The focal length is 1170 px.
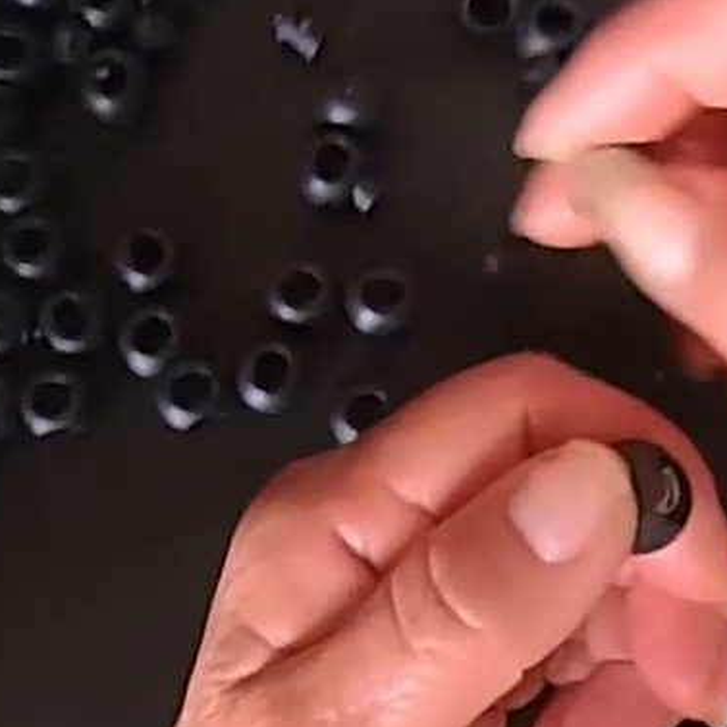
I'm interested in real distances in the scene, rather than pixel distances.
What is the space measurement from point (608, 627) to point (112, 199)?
12.9cm

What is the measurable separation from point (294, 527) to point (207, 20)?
0.124 m

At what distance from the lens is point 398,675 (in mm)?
154

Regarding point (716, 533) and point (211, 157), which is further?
point (211, 157)

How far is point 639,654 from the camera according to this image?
184 millimetres

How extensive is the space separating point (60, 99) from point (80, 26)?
0.016 meters

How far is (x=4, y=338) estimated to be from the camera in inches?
9.12

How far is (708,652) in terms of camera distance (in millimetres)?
177

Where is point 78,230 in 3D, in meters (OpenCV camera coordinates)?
(-0.058, -0.027, 0.237)

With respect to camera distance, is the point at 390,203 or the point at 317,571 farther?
the point at 390,203

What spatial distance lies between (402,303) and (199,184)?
0.049 m

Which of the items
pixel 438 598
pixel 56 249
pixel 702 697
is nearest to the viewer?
pixel 438 598

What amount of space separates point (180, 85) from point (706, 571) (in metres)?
0.146

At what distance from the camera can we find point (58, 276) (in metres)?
0.235

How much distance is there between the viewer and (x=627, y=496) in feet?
0.506

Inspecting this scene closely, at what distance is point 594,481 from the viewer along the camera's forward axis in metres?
0.154

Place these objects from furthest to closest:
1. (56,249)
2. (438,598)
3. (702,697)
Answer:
(56,249)
(702,697)
(438,598)

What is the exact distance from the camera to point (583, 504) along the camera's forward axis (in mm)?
154

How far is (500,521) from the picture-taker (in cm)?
15.6

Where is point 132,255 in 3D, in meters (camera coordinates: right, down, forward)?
(-0.047, -0.022, 0.236)

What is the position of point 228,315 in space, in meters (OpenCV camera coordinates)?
(-0.028, -0.010, 0.238)

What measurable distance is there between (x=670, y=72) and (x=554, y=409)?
4.9cm

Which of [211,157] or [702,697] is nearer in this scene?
[702,697]
